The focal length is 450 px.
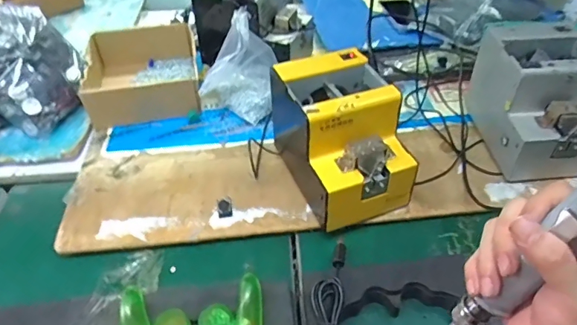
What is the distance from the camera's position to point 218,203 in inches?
23.96

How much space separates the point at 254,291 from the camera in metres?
0.451

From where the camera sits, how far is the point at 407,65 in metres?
0.816

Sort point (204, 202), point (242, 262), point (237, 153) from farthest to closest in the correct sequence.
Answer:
1. point (237, 153)
2. point (204, 202)
3. point (242, 262)

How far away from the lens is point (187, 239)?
0.571m

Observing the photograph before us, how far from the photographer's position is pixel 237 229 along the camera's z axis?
0.577 m

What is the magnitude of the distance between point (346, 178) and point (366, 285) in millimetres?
124

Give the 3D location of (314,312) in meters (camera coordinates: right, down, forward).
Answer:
(0.027, 0.155, 0.453)

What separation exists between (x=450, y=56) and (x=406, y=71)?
0.085 metres

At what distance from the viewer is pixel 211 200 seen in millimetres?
616

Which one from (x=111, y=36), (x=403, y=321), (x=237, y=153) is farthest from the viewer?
(x=111, y=36)

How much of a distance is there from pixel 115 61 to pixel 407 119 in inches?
21.87

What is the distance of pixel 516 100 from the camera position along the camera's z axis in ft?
1.904

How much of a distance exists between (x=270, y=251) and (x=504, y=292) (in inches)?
12.51

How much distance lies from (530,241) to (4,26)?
78.7 centimetres

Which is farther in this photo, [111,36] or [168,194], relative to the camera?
[111,36]

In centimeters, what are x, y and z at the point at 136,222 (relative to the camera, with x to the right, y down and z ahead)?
(-19.8, 7.9, 59.1)

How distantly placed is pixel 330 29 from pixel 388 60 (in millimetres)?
229

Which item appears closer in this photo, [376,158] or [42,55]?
[376,158]

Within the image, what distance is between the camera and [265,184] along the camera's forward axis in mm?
641

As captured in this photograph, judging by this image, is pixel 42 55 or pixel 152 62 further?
pixel 152 62

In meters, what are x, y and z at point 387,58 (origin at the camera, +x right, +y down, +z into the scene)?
(0.186, -0.194, 0.835)

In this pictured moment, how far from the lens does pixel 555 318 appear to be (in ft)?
0.866
